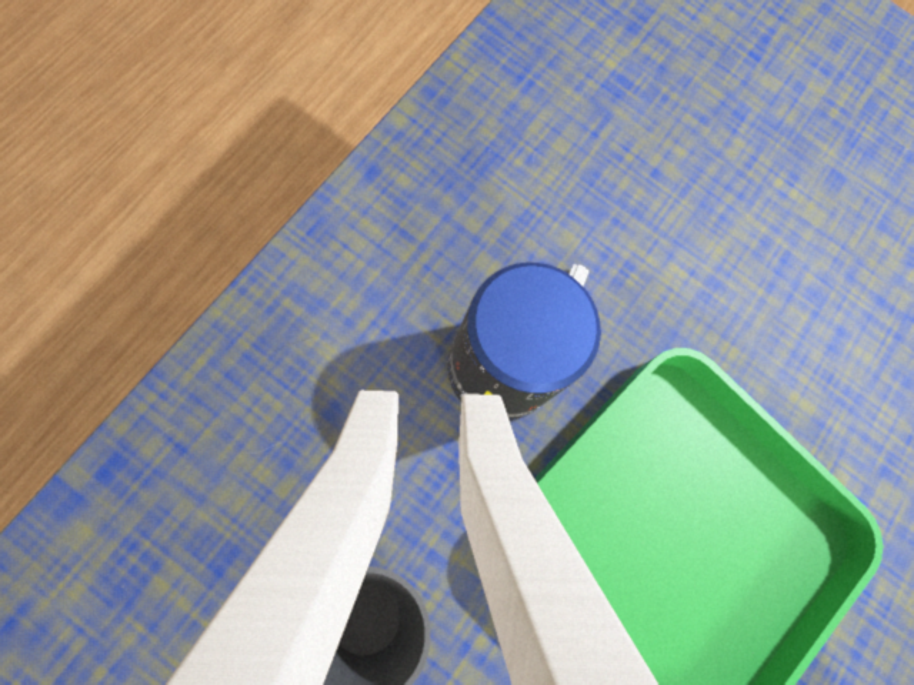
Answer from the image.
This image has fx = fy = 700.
* **Tool tip up/down in camera frame to the tray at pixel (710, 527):** Down.
* **the tray depth along approach from fingertips:** 10 in.
* **gripper-closest of the can and the cup:** The can.
